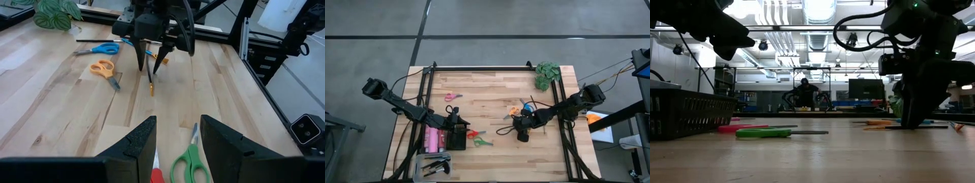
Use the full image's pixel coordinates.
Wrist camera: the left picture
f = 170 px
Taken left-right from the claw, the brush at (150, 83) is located 4.2 cm left.
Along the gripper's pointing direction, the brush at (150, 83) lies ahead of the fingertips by 26.6 cm.
